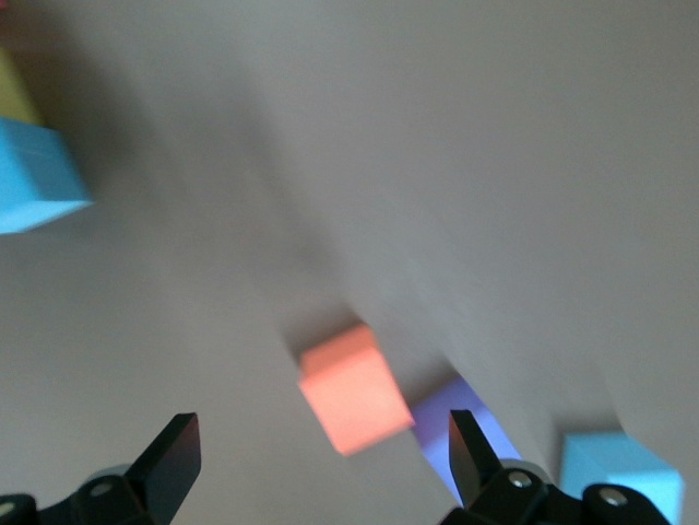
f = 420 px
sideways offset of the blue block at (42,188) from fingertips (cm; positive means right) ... -18.9
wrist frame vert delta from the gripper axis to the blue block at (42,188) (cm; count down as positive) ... -9.6
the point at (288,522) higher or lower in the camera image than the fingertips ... lower
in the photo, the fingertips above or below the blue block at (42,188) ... below
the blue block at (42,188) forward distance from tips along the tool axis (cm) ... 12.1
